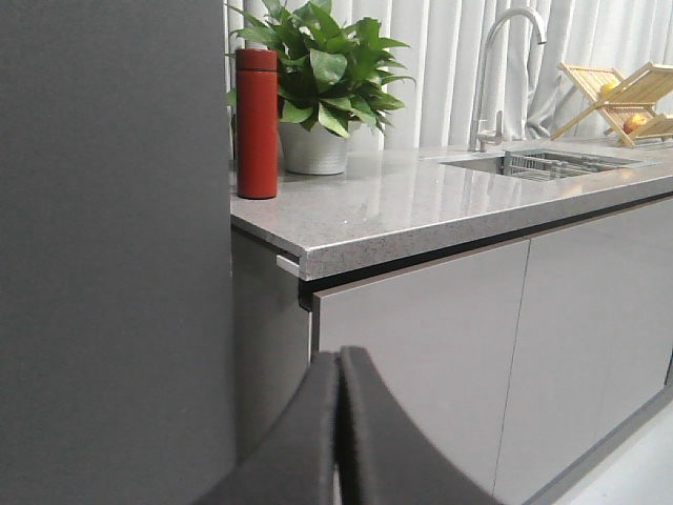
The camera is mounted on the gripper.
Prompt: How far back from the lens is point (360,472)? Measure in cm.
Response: 7.0 cm

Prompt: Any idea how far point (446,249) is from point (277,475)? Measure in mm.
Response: 824 mm

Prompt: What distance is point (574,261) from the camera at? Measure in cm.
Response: 108.9 cm

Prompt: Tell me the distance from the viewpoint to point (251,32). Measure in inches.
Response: 45.2 in

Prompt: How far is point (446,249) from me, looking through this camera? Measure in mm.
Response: 868 mm

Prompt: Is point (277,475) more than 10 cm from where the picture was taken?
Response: nope

